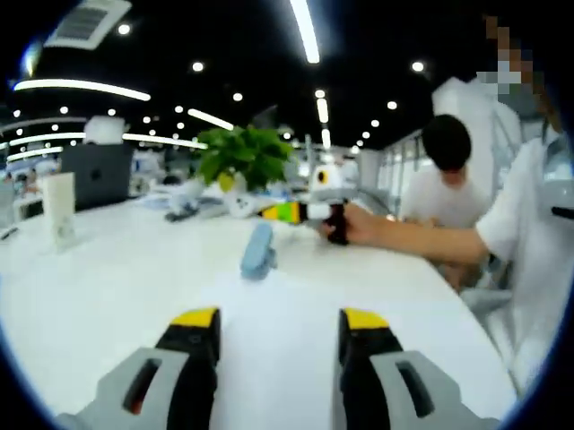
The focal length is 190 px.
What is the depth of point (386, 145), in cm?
532.5
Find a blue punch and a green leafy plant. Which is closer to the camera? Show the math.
Blue punch: pixel (257, 260), depth ≈ 18.8 cm
Green leafy plant: pixel (254, 152), depth ≈ 50.1 cm
Comparison: 18.8 < 50.1
Closer: blue punch
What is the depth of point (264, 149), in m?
0.54
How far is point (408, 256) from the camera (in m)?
0.30
